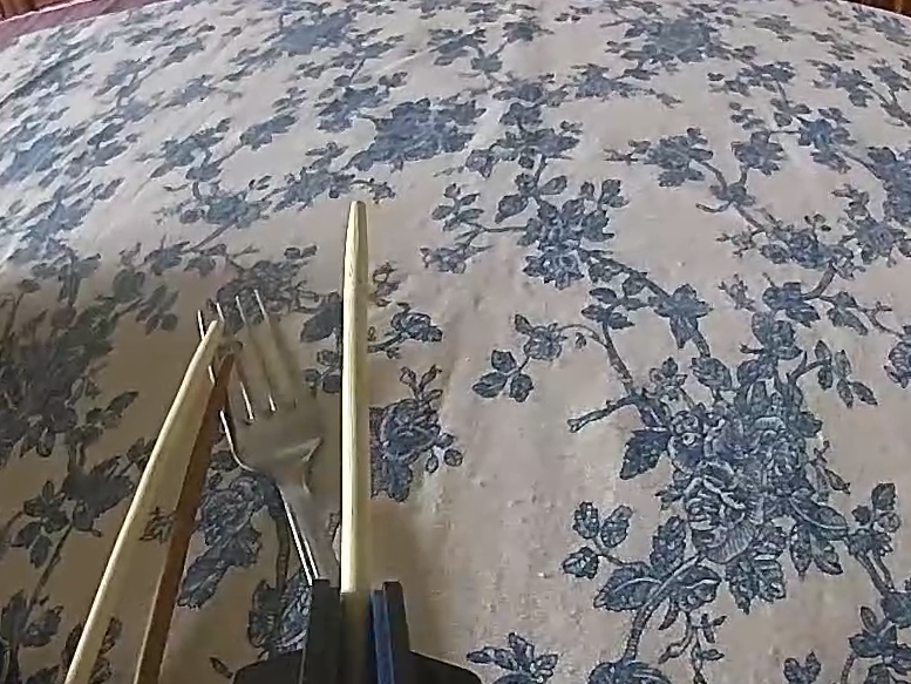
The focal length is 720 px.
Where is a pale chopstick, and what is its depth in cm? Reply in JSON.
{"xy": [185, 417], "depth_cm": 21.3}
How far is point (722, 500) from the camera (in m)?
0.165
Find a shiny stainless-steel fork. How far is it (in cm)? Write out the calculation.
Pixel: (271, 427)
Opposite edges: (233, 452), (321, 427)
Size in pixels = √((321 − 233)² + (452 − 427)²) = 91 px
Actual size ≈ 2.6 cm
Distance from the camera = focal length × actual size / size in pixels = 720 × 2.6 / 91 = 20.6 cm
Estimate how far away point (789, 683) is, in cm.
13.2
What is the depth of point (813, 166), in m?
0.249
